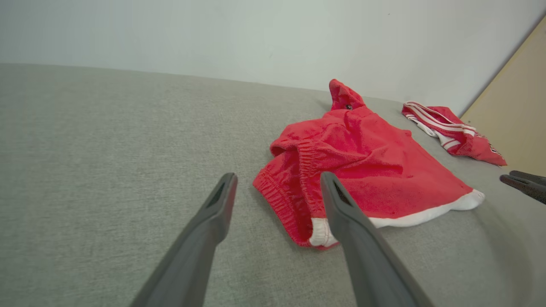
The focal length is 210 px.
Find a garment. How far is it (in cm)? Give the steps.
Position in the image: (463, 142)
Endpoints: (444, 148), (464, 123)
Span in the image = √((464 - 444)² + (148 - 123)²) = 32 px
Actual span ≈ 5.5 cm
Depth = focal length · actual span / span in the image = 210 · 5.5 / 32 = 36.1 cm
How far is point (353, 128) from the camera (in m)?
0.24
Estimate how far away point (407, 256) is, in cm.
18.5
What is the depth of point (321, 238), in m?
0.14
